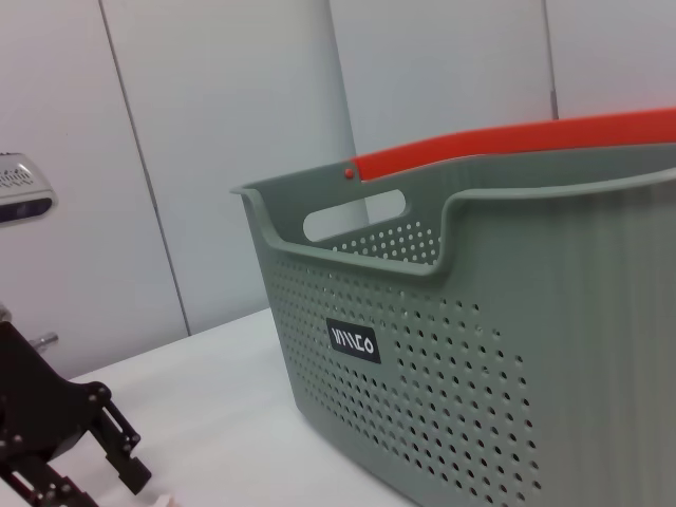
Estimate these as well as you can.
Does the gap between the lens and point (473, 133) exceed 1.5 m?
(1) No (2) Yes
1
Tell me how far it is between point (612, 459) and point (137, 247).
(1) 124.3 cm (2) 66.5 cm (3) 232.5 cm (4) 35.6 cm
2
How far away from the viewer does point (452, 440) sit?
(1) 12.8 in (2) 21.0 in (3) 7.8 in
1
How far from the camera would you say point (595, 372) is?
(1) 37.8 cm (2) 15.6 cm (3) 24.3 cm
3
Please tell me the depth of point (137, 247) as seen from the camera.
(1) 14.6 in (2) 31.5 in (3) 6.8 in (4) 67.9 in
2
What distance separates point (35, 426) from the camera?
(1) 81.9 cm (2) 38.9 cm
2
